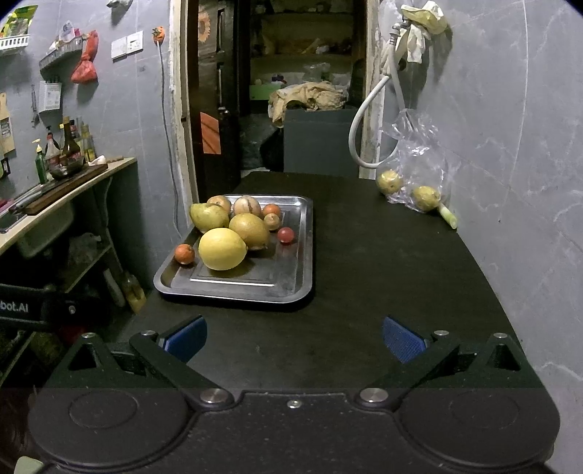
1. I'd like the distance from the camera to the white hose at (353, 133). [m]
Approximately 0.758 m.
2. The yellowish pear-like fruit at (250, 225) or the spot at (246, 296), farther from camera?
The yellowish pear-like fruit at (250, 225) is further.
3. Which of the black table at (383, 263) and the spot at (90, 265) is at the greater distance from the camera?
That would be the spot at (90, 265).
4. Check: the open doorway at (284, 91) nearer than 1.1 m to camera?
no
5. Could you estimate how far the big yellow citrus at (222, 248) is from the camera? [m]
Roughly 0.338 m.
6. Estimate how far from the lens the small orange fruit at (184, 253) is. [m]
That's 0.362 m.
7. How far off is the spot at (491, 252) from whoever took this picture? [m]
Estimated at 0.349 m.
